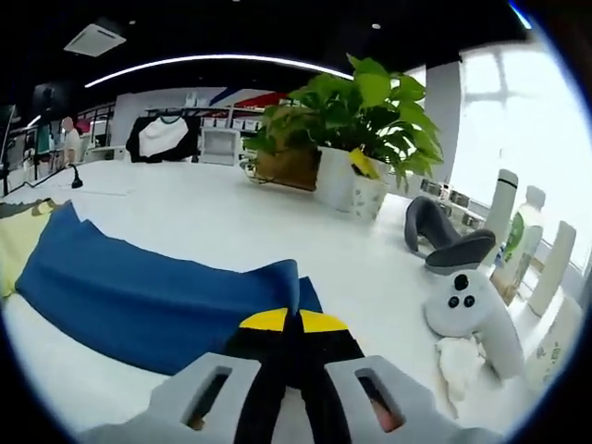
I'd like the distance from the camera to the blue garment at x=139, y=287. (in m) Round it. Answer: The blue garment at x=139, y=287 is at a depth of 0.10 meters.
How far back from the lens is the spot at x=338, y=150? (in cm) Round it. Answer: Looking through the camera, the spot at x=338, y=150 is about 38 centimeters away.
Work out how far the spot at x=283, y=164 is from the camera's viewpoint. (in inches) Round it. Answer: In camera coordinates, the spot at x=283, y=164 has a depth of 23 inches.
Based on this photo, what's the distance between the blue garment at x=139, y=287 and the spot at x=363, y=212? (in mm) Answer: Measured point to point, the blue garment at x=139, y=287 and the spot at x=363, y=212 are 357 millimeters apart.
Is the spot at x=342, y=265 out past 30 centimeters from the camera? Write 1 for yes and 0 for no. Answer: 0
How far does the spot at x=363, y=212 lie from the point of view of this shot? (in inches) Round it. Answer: Looking through the camera, the spot at x=363, y=212 is about 14 inches away.
